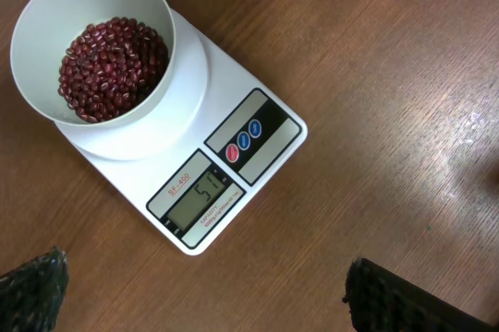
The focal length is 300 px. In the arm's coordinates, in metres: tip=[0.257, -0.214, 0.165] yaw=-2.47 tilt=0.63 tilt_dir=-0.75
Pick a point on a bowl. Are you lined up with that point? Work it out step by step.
Bowl: at (54, 19)
Going straight down, the gripper lands at: (231, 237)
Offset right in the image ~ -0.128 m
Offset up in the image ~ 0.160 m
Image right, in the arm's axes = (cos(yaw), sin(yaw)) = (cos(-2.47), sin(-2.47)) = (-0.783, -0.622)
Image up, in the arm's axes = (-sin(yaw), cos(yaw)) = (0.622, -0.783)
Move = offset right * image right + offset up * image up = -0.128 * (-0.783, -0.622) + 0.160 * (0.622, -0.783) = (0.200, -0.046) m
Target = tip + move = (0.257, -0.214) + (0.200, -0.046) = (0.457, -0.260) m
Distance to move = sqrt(0.200**2 + (-0.046)**2) = 0.205 m
Lined up (within 0.02 m)? 0.205 >= 0.02, so no
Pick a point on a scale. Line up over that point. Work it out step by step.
Scale: at (189, 161)
Going straight down, the gripper lands at: (231, 237)
Offset right in the image ~ -0.034 m
Offset up in the image ~ 0.063 m
Image right, in the arm's axes = (cos(yaw), sin(yaw)) = (cos(-2.47), sin(-2.47)) = (-0.783, -0.622)
Image up, in the arm's axes = (-sin(yaw), cos(yaw)) = (0.622, -0.783)
Move = offset right * image right + offset up * image up = -0.034 * (-0.783, -0.622) + 0.063 * (0.622, -0.783) = (0.066, -0.028) m
Target = tip + move = (0.257, -0.214) + (0.066, -0.028) = (0.323, -0.242) m
Distance to move = sqrt(0.066**2 + (-0.028)**2) = 0.072 m
Already lined up (within 0.02 m)? 0.072 >= 0.02, so no
